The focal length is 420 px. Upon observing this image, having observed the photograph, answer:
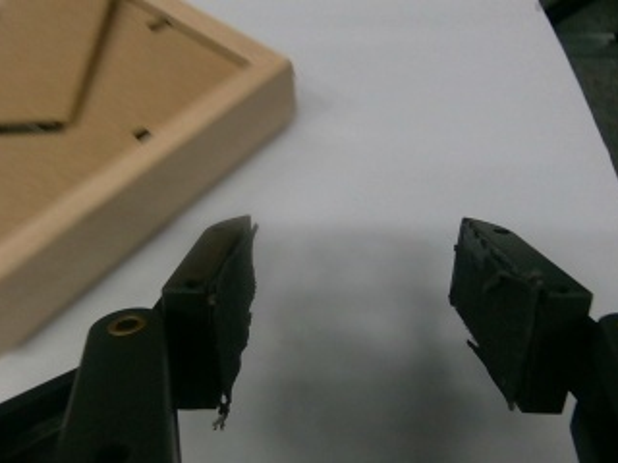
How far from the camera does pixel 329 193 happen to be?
0.15m

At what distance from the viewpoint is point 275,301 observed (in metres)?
0.13

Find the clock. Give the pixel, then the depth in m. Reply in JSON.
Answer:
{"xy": [49, 145], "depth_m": 0.128}

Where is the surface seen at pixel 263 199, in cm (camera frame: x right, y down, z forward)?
(-1.6, -1.1, 14.7)

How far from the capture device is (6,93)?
0.452 feet

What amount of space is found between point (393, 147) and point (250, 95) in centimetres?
5.6

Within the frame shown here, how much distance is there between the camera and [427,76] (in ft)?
0.57

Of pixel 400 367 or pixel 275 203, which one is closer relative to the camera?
pixel 400 367

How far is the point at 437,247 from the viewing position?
0.14m

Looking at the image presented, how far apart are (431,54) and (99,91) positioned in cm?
13.4

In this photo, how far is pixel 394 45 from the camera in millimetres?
186

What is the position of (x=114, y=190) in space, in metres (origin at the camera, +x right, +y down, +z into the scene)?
(-0.053, -0.011, 0.115)

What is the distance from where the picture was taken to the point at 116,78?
0.14 metres

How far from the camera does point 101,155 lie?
125mm

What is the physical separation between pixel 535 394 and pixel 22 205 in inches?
5.24

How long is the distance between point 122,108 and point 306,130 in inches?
2.56

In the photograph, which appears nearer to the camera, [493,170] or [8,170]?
[8,170]

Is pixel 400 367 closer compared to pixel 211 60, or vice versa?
pixel 400 367
